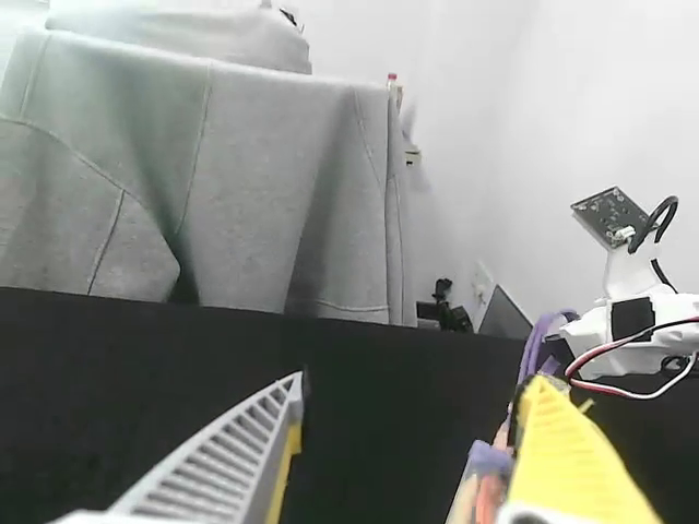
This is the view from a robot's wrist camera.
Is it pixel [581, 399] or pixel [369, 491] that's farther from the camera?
pixel [581, 399]
